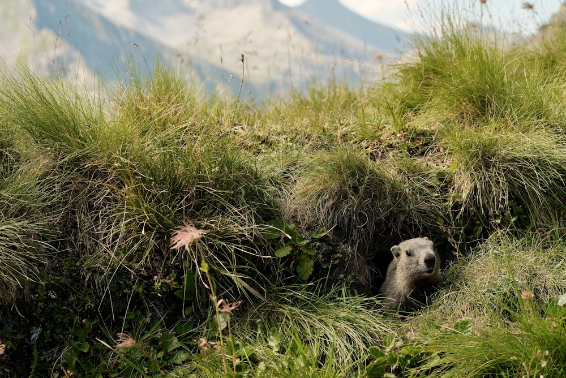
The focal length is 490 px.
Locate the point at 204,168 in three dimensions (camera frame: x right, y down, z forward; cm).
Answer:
(-63, -17, 391)

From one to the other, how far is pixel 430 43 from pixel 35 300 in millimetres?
5147

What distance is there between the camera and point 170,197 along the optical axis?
3.73 metres

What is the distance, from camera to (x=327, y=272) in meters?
4.04

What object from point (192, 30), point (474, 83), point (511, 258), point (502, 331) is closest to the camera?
point (502, 331)

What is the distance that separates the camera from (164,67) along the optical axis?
505cm

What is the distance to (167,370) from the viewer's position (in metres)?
3.34

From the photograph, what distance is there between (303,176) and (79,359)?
7.73ft

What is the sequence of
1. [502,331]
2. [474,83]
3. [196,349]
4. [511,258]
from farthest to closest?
[474,83] → [511,258] → [196,349] → [502,331]

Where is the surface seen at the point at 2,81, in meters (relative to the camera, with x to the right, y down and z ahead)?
(-2.34, -0.90, 4.06)

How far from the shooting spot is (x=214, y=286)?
9.05ft

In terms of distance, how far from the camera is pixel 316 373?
2777 millimetres

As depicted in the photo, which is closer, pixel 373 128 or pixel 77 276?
pixel 77 276

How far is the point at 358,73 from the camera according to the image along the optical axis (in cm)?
714

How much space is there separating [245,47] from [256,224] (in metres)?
3.89

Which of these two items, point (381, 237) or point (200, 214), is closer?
point (200, 214)

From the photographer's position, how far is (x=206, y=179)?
154 inches

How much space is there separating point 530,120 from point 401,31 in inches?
89.9

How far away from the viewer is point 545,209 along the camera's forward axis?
452 centimetres

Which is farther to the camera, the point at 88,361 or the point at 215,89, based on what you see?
the point at 215,89

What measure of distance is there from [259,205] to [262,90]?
12.2ft

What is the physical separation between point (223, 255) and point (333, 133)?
215 centimetres

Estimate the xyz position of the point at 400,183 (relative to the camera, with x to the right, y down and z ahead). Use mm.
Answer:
(1120, -57, 4652)
